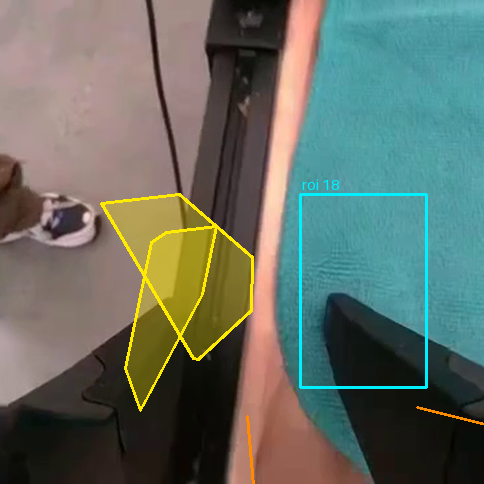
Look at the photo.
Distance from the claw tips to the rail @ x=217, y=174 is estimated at 4.3 cm.
